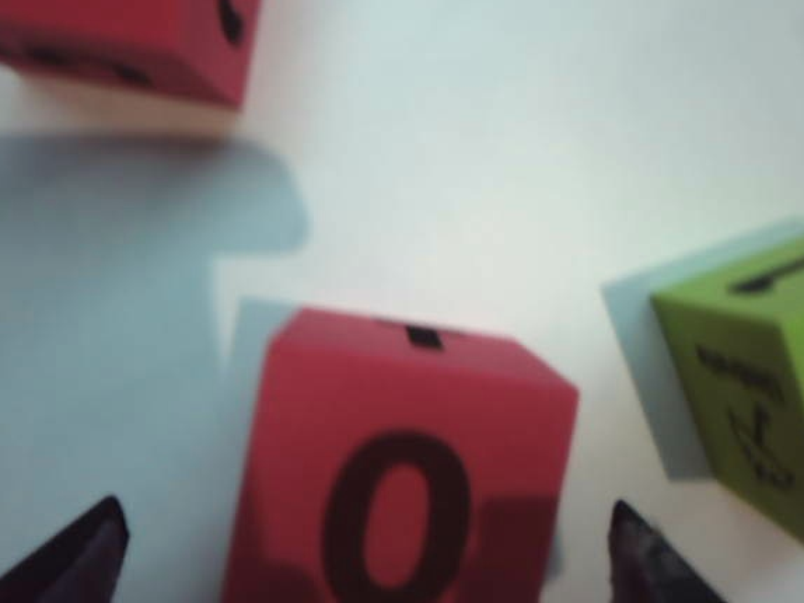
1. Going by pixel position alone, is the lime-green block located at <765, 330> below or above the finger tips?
above
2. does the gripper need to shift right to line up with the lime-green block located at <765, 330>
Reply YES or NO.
YES
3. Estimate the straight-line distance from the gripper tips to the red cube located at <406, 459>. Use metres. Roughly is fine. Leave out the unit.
0.01
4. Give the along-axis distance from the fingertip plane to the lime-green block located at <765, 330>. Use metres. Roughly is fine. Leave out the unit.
0.03
